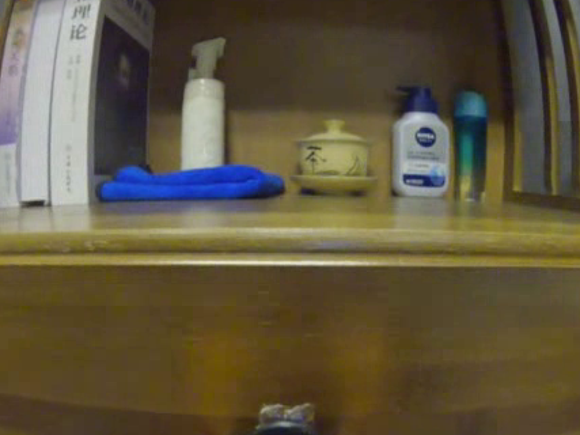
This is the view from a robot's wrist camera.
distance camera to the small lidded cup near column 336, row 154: 406 mm
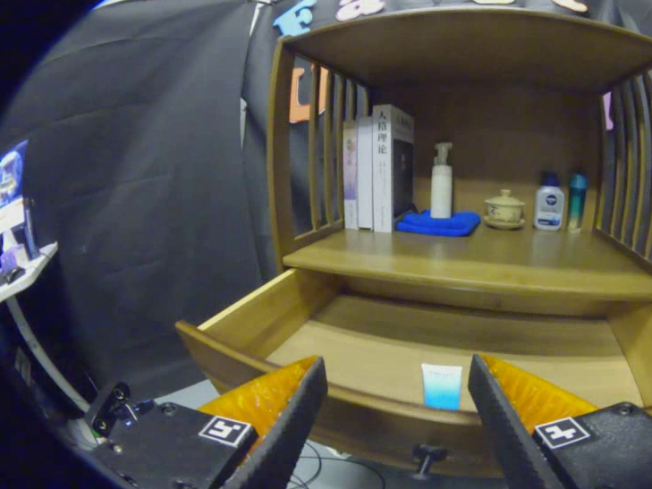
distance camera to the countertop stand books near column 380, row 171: 492 mm
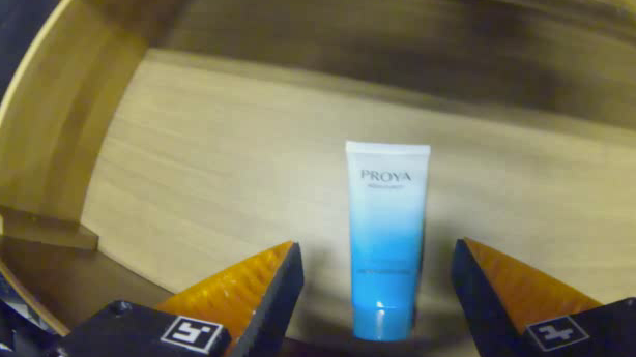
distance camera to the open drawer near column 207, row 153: 215 mm
